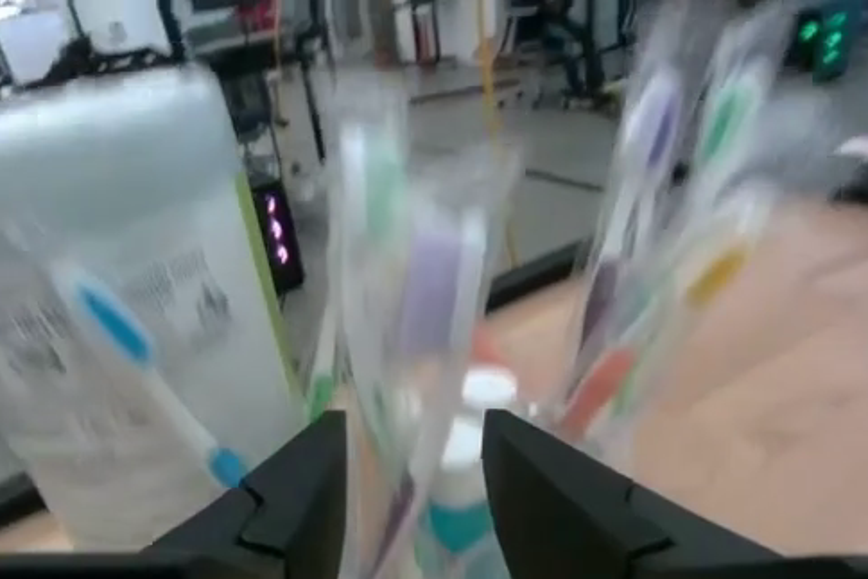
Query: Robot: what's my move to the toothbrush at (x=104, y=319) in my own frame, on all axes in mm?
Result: 77 mm left; 5 mm up; 48 mm forward.
